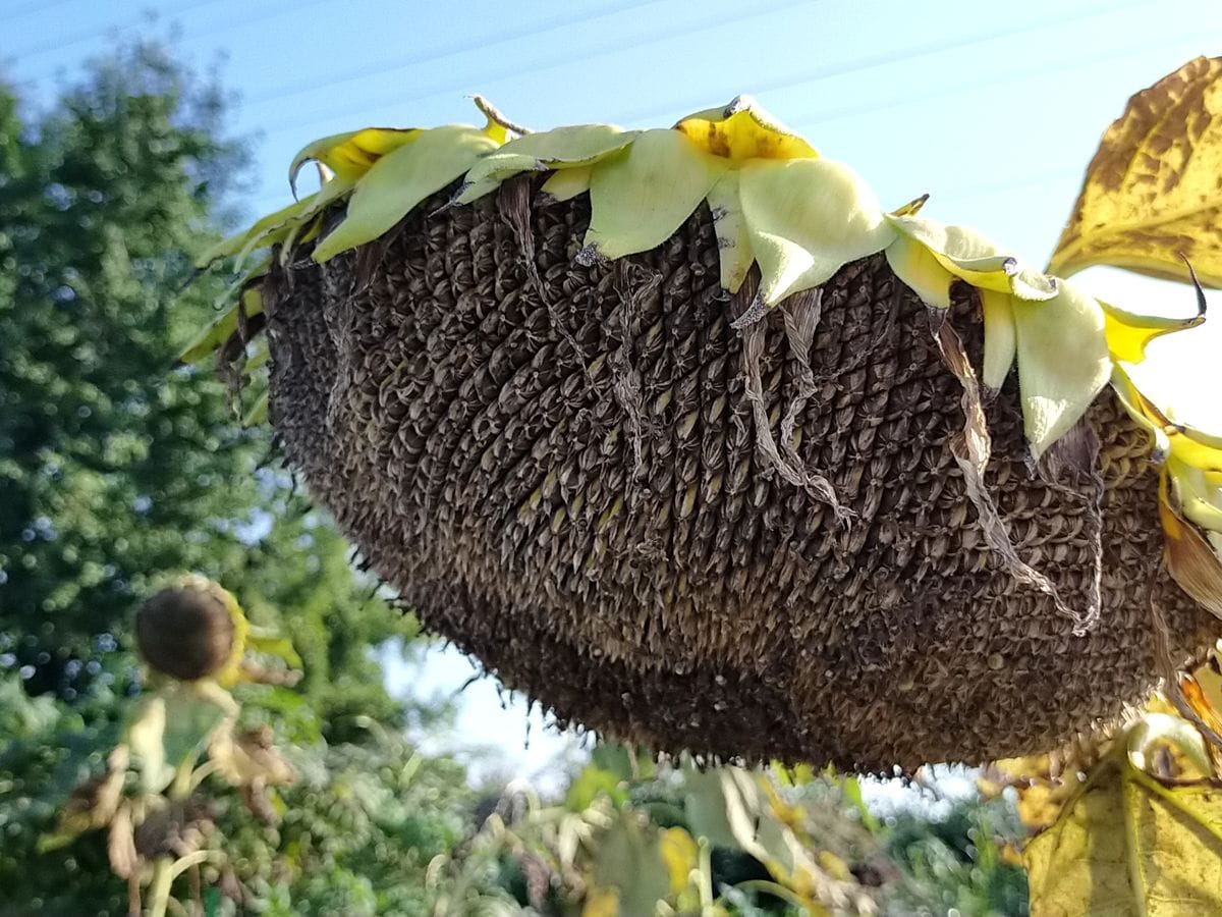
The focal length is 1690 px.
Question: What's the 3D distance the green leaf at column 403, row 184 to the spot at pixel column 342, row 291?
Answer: 3.8 cm

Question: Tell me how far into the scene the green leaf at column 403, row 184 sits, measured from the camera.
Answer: 46.8 cm

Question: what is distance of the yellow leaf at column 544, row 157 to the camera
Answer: 44.4 cm

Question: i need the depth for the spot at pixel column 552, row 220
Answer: 45.6 cm

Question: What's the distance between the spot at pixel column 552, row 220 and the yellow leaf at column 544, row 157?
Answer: 2.0 cm

